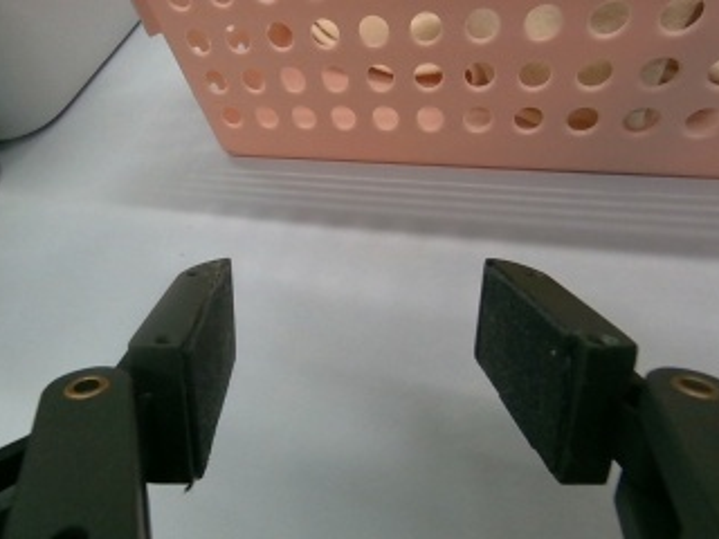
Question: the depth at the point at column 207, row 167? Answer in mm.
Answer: Its depth is about 201mm.

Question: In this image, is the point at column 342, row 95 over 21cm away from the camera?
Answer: No.

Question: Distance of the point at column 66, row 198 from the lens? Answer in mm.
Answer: Looks like 203mm.

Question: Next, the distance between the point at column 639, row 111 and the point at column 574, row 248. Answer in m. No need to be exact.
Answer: ~0.04m

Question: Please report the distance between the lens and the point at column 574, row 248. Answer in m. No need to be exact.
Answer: 0.15m or so.

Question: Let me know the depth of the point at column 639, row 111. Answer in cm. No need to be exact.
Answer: 14cm or so.

